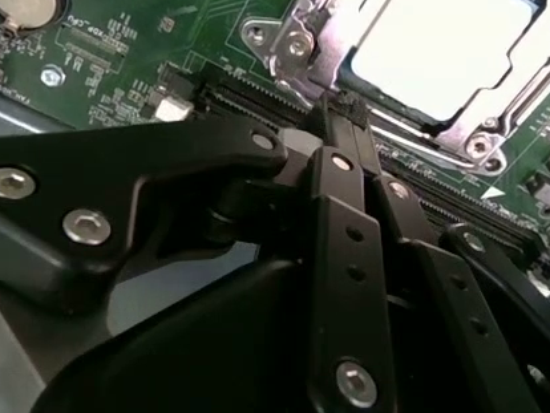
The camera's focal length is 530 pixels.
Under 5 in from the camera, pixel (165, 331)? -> yes
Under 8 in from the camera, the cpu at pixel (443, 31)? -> yes
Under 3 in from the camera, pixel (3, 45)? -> no
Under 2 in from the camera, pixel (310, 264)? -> no
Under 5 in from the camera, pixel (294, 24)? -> no
